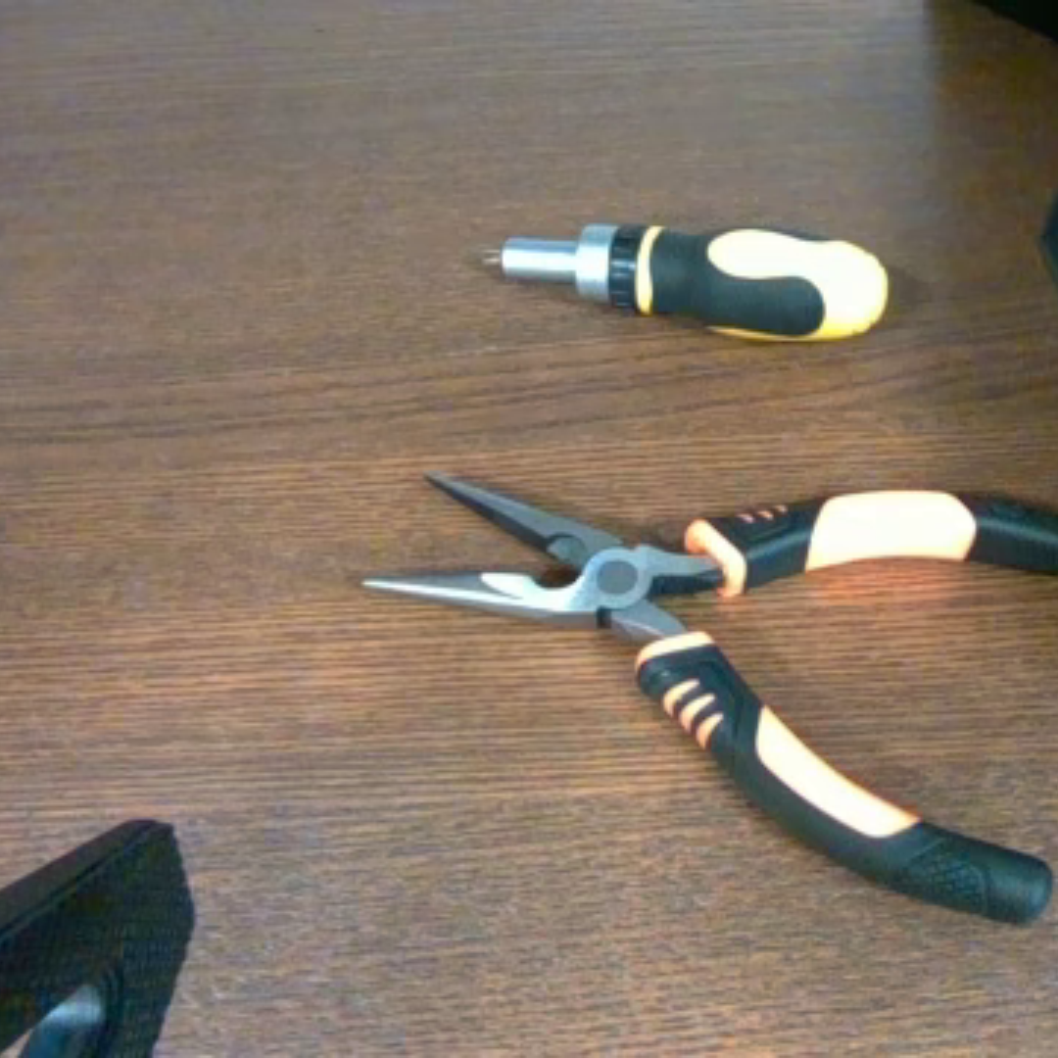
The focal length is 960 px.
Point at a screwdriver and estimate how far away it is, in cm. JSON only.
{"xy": [768, 283], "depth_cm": 25.1}
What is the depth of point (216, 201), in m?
0.319
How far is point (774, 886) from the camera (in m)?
0.193
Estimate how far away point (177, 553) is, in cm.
24.1
